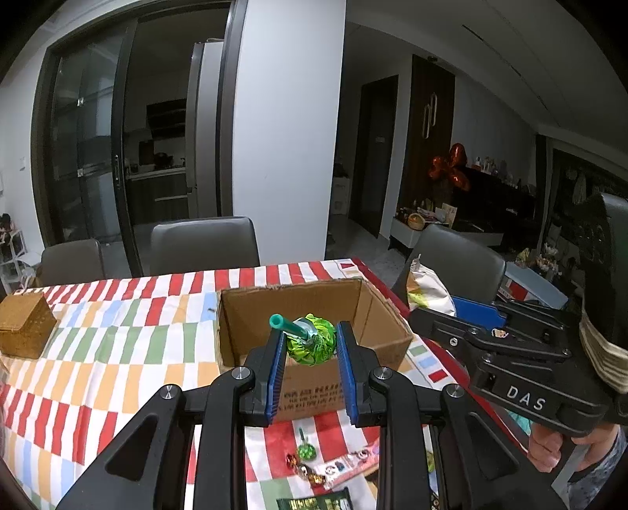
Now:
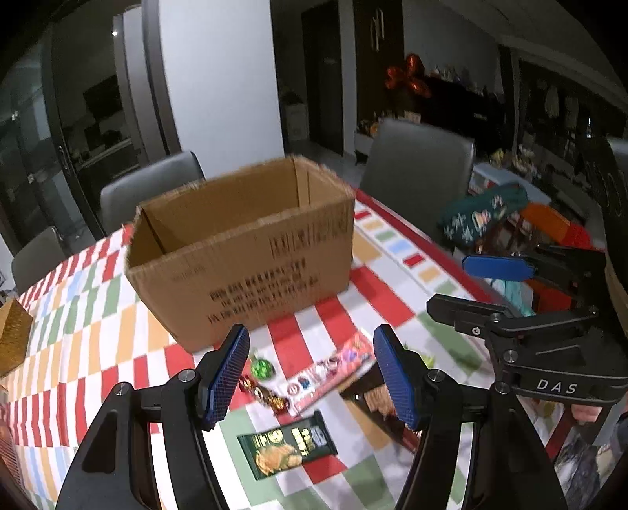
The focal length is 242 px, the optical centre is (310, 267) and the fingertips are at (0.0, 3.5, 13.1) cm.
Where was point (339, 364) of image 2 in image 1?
[369, 456]
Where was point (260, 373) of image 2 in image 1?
[306, 455]
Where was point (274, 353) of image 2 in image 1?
[316, 440]
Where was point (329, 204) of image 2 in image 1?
[394, 344]
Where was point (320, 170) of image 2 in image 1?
[385, 300]
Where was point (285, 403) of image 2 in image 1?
[322, 479]
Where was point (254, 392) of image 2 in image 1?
[300, 469]
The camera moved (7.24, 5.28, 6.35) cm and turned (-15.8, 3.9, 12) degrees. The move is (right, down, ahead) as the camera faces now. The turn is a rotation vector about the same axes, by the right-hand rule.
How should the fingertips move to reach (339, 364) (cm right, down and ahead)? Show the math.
Match in image 1: (369, 456)
Lens distortion: too large to triangulate
Estimated depth ≈ 24.3 cm
Right of the camera ≈ 3.1 cm
Down from the camera ≈ 10.5 cm
Offset = (right, down, depth) - fingertips = (3.1, 10.5, 24.3) - (0.0, 3.5, 13.1) = (3.1, 7.0, 11.2) cm
Between the fingers? no
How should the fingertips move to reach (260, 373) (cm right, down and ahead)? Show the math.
Match in image 1: (306, 455)
Lens distortion: too large to triangulate
Estimated depth ≈ 23.3 cm
Right of the camera ≈ -5.3 cm
Down from the camera ≈ 11.2 cm
Offset = (right, down, depth) - fingertips = (-5.3, 11.2, 23.3) - (0.0, 3.5, 13.1) = (-5.3, 7.7, 10.2) cm
Between the fingers? no
